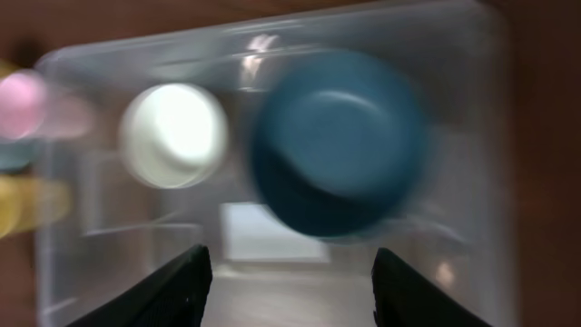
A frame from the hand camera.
Operator: Hey, is the small white bowl @ [174, 126] within 69 centimetres of your fingertips right now? Return a boolean.
Robot: True
Operator: what sideways move puts the gripper in line with the blue bowl @ [339, 140]?
Robot: 5.4 centimetres to the right
Operator: Advance the TCP 10 centimetres along its approach direction: would it remain short of the yellow cup @ [31, 194]? Return a boolean.
Robot: True
Operator: Where does the yellow cup @ [31, 194] sit laterally compared with the fingertips?
Robot: 32.0 centimetres to the left
